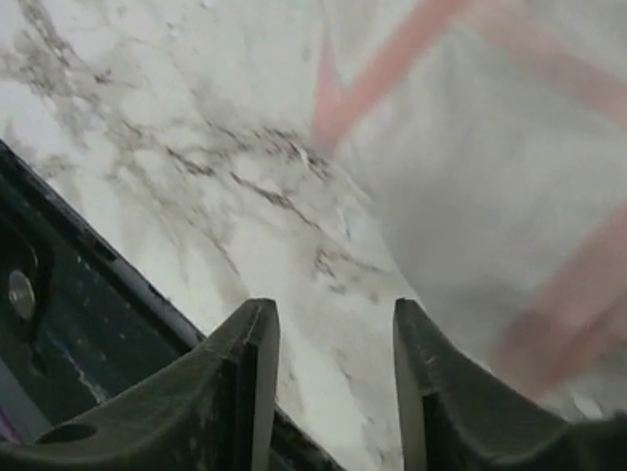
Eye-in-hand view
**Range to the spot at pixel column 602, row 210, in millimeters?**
154 millimeters.

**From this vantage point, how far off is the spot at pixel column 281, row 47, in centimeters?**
21.7 centimeters.

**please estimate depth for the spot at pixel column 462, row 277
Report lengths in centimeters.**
18.4 centimeters.

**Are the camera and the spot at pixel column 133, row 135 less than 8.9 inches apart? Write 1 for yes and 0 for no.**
0

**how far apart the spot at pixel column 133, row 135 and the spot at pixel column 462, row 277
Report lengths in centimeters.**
17.0 centimeters.

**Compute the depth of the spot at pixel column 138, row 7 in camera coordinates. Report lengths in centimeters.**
26.7 centimeters.

